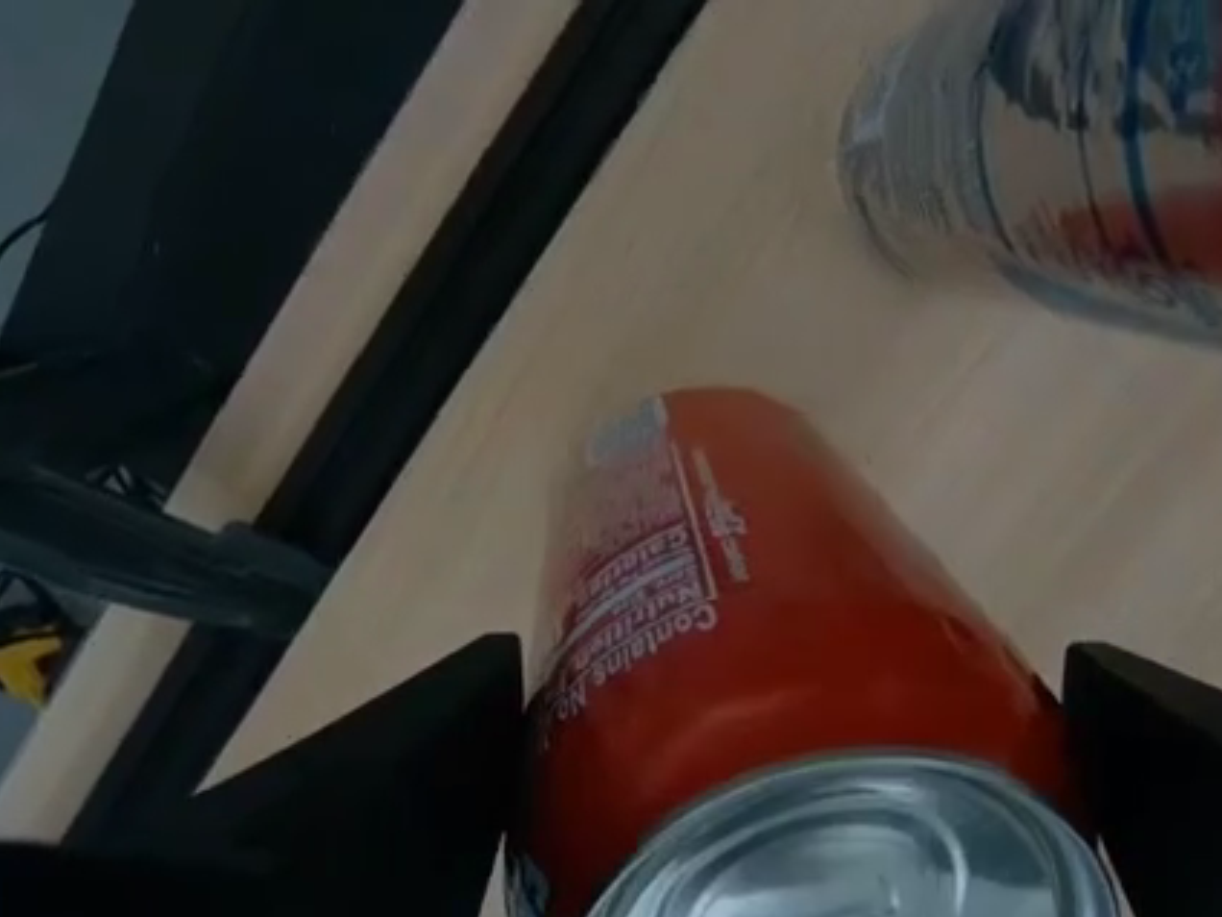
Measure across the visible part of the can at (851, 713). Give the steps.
Actual size ≈ 5.2 cm
Edges: (528, 713), (1059, 713)
Apparent size = 1059 - 528 = 531 px
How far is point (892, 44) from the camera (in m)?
0.173
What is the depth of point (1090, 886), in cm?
8.2
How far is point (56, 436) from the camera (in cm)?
21.6
